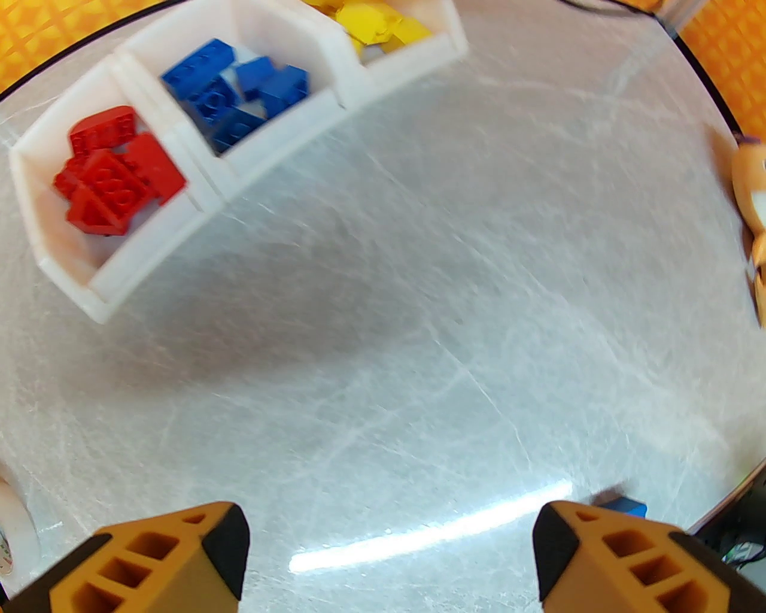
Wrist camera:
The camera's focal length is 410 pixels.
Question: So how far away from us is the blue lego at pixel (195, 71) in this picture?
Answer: 26.1 cm.

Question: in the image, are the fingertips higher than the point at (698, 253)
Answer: Nope.

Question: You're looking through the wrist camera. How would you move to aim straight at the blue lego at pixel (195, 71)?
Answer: 14.2 cm to the left and 15.3 cm up, then it's aligned.

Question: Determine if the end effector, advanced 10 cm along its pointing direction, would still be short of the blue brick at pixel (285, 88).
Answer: Yep.

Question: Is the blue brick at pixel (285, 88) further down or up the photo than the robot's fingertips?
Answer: The blue brick at pixel (285, 88) is further up in the photo.

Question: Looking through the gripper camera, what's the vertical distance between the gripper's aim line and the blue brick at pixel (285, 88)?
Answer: Should be 11.8 cm up.

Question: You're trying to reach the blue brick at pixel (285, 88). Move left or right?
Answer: I'd say left.

